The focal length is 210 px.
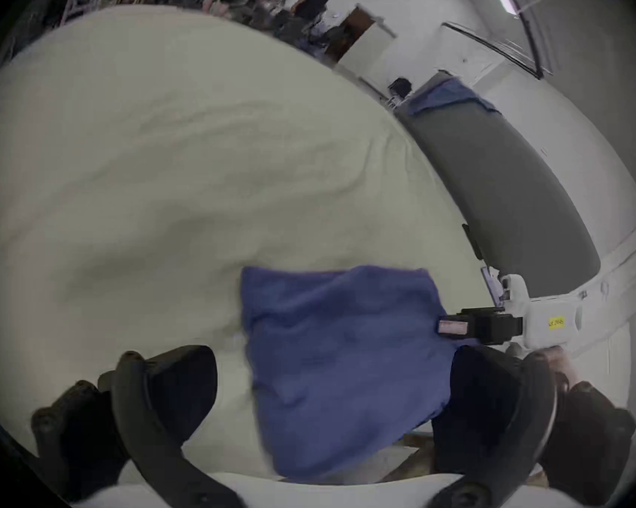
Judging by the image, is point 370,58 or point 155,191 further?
point 370,58

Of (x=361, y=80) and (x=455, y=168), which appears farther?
(x=361, y=80)

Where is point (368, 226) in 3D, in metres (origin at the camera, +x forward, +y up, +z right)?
(0.306, 0.041, 0.074)

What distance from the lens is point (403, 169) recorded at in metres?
0.579

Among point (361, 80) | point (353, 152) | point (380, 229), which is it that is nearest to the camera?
point (380, 229)

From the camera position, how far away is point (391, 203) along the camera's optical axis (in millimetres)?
397

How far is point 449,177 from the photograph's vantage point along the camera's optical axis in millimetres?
894

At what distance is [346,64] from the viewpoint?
194.73 inches

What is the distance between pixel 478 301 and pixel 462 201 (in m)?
0.578

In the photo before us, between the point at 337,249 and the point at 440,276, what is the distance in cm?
27.4

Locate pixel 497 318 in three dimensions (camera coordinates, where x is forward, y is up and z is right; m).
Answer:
(0.202, -0.089, 0.230)

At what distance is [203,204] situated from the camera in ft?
0.567

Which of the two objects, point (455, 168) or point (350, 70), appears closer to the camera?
point (455, 168)

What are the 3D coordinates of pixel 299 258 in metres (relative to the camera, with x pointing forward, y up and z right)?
(0.208, -0.004, -0.018)

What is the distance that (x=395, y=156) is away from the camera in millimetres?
594

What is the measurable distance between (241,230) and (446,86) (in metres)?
1.453

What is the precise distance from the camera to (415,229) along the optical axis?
0.409 m

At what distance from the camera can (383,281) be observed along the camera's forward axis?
0.798 feet

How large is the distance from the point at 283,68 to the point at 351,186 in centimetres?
49.9

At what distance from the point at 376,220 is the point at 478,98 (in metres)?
1.146

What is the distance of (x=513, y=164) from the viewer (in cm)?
61.5

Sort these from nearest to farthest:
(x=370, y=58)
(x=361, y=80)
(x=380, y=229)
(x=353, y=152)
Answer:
(x=380, y=229)
(x=353, y=152)
(x=370, y=58)
(x=361, y=80)

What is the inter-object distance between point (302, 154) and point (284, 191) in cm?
9.8
